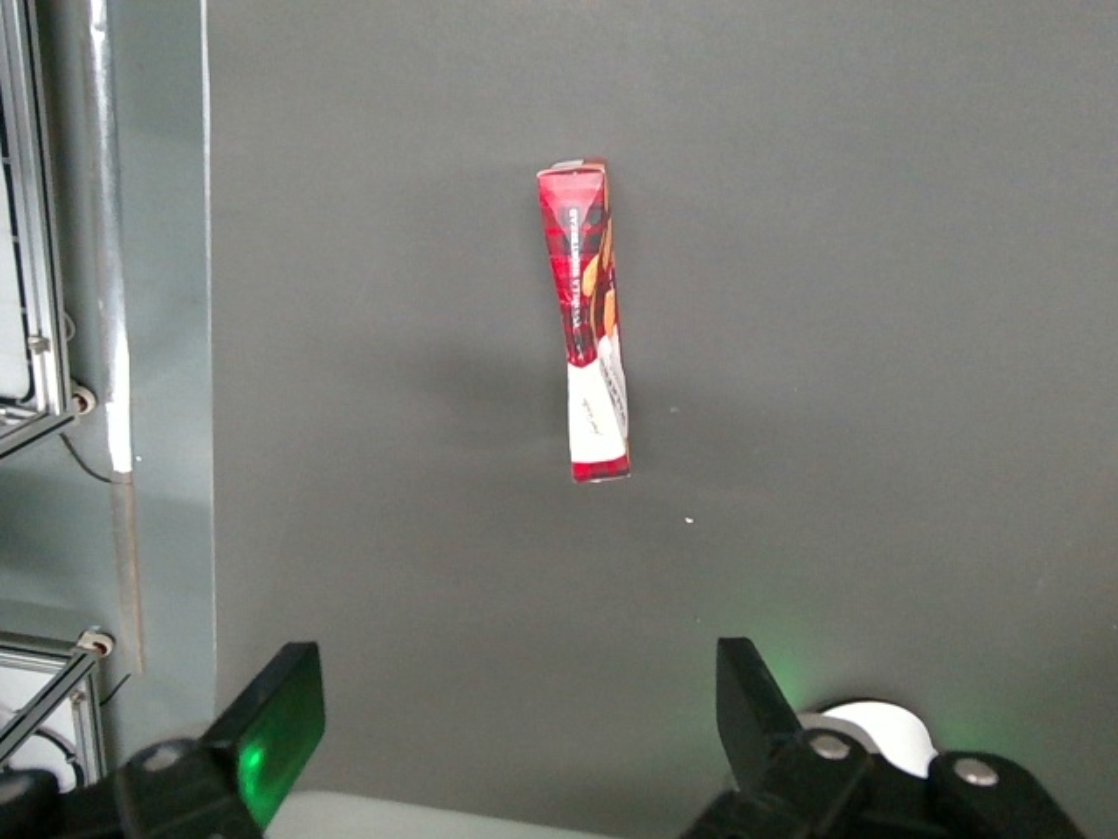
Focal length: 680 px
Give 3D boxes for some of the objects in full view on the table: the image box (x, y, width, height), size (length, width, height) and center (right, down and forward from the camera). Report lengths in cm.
1. red snack packet: [538, 159, 93, 323], [21.2, 4.5, 11.3], [2.1, -7.4, 49.1] cm

